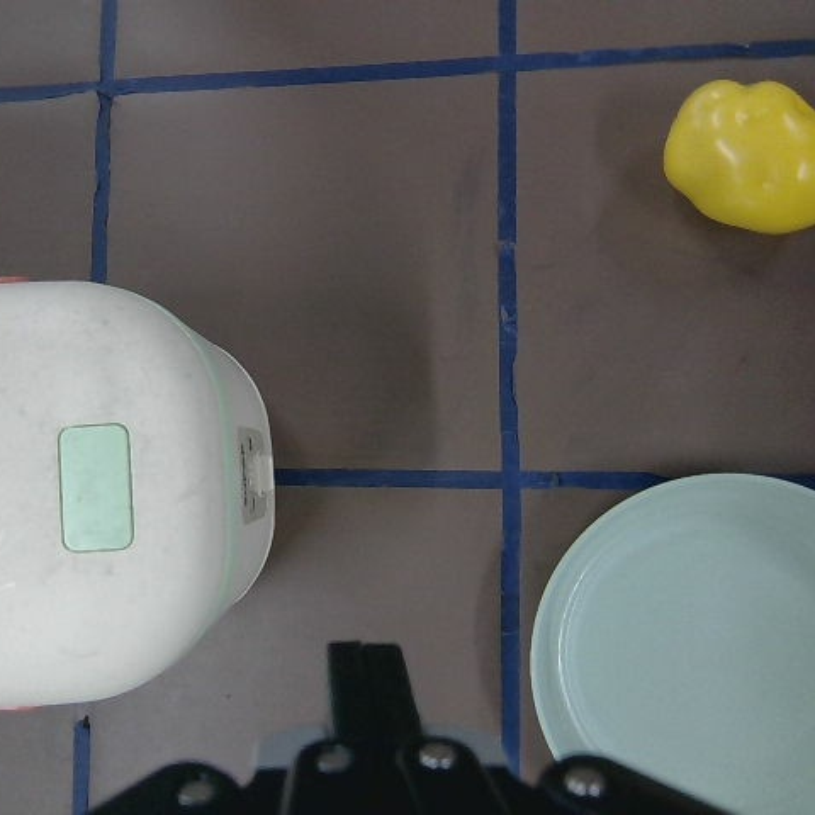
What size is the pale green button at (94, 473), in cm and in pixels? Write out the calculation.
Real span ≈ 4.5 cm
Edges: (93, 425), (98, 550)
Span in pixels = √((98 − 93)² + (550 − 425)²) = 125 px
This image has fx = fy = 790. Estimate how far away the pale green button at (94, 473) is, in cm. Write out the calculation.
Distance from the camera = focal length × real span ÷ span in pixels = 790 × 4.5 ÷ 125 = 28.4 cm
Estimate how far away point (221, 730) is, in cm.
45.8
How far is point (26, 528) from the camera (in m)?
0.284
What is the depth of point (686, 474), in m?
0.432
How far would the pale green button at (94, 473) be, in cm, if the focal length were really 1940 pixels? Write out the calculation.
Distance from the camera = focal length × real span ÷ span in pixels = 1940 × 4.5 ÷ 125 = 69.8 cm
